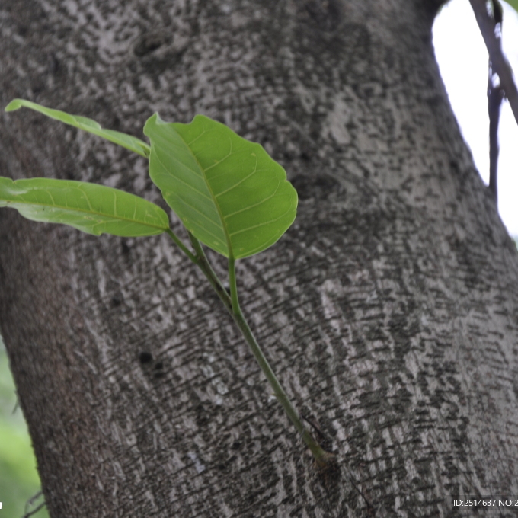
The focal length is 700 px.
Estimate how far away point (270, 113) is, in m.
0.416
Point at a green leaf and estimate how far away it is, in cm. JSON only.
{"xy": [67, 204], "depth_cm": 28.5}
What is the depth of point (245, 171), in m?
0.258
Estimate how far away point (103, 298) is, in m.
0.397
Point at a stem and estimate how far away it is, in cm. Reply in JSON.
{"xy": [251, 340], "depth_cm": 27.5}
